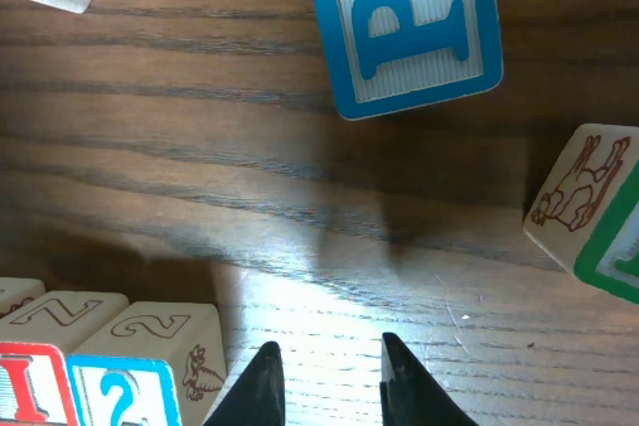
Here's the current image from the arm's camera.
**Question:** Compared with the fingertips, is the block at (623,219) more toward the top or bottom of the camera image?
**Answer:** Top.

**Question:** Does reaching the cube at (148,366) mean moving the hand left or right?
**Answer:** Left.

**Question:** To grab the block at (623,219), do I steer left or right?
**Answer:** Right.

